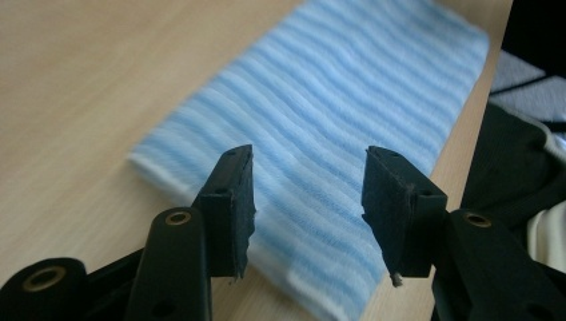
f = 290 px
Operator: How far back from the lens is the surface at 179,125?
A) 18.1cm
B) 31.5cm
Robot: A
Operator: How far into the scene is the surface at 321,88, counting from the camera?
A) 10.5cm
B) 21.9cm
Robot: B
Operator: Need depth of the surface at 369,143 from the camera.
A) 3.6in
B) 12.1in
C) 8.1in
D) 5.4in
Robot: C
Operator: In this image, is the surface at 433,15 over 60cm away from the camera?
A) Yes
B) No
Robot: B
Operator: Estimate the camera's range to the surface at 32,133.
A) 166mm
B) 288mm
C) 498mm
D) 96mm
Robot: A
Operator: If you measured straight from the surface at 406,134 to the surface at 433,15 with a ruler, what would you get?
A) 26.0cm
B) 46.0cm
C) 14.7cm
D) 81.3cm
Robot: C
